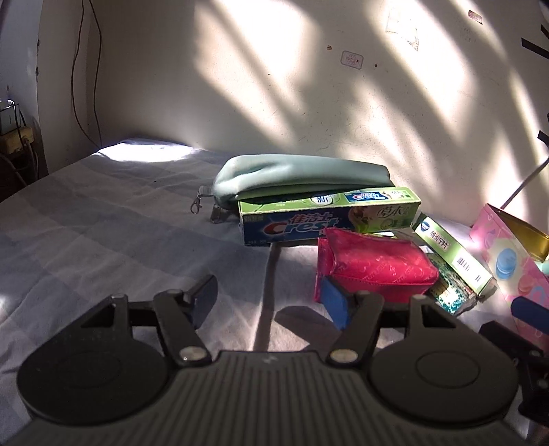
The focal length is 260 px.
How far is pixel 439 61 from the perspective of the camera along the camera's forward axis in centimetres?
28.2

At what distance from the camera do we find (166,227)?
0.844ft

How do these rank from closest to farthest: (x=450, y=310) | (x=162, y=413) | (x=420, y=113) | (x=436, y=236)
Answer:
(x=162, y=413) < (x=450, y=310) < (x=436, y=236) < (x=420, y=113)

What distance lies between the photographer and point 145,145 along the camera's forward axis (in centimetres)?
43.9

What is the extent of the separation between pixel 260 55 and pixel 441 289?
0.414 meters

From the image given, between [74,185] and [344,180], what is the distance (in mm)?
361

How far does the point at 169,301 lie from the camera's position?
0.294 feet

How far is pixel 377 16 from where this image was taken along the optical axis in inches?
10.79

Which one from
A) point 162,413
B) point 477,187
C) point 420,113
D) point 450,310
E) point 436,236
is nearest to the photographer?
point 162,413

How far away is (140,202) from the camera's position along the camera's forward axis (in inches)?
11.31

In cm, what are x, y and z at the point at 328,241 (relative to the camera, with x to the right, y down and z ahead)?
(4.9, 1.7, 20.5)

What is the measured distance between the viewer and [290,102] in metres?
0.391

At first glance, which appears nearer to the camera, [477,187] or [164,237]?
[164,237]

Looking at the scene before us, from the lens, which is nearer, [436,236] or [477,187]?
[436,236]

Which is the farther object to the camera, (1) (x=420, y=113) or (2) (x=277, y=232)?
(1) (x=420, y=113)

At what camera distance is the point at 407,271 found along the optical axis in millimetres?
182

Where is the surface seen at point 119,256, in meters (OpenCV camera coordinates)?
(-0.138, 0.033, 0.210)

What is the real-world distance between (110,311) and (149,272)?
12.9 centimetres

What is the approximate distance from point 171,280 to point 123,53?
1.617 feet

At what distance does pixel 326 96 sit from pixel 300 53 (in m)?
0.084

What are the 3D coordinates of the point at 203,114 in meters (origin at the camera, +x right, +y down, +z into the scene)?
(-0.118, -0.197, 0.436)

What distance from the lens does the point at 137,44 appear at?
37.5 centimetres

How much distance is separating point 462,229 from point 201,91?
1.818 ft
